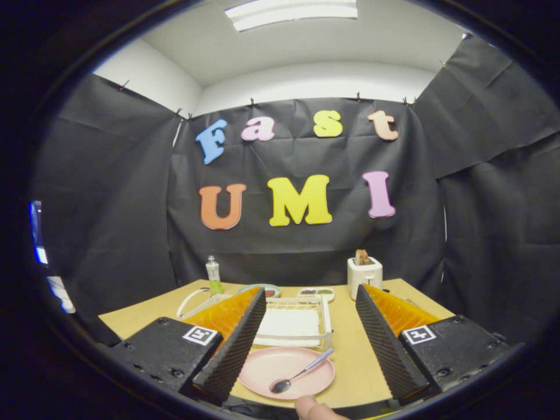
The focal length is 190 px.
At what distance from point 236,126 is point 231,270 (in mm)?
1063

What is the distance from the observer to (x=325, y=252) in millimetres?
970

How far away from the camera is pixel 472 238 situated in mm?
555

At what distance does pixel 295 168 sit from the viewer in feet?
3.479

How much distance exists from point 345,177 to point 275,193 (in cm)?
41.2

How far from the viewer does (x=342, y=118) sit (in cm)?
106.8

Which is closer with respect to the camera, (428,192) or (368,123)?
(428,192)

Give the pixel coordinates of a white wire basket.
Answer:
[296, 321]

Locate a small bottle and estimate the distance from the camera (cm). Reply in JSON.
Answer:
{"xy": [213, 274], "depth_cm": 74.8}

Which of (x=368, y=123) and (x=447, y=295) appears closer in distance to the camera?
(x=447, y=295)

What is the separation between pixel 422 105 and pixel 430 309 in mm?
1436

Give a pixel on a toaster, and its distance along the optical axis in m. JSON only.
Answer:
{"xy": [364, 275], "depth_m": 0.599}

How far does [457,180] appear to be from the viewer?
676 millimetres

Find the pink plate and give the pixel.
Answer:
(286, 371)

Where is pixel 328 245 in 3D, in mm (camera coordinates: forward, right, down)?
(973, 258, 219)

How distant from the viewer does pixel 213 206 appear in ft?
3.608

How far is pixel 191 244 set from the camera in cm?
106.9

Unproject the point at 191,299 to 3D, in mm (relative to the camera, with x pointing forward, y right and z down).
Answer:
(639, -393, 417)

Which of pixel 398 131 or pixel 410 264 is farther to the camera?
pixel 398 131

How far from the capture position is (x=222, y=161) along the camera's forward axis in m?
1.138

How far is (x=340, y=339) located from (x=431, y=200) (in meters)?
1.038
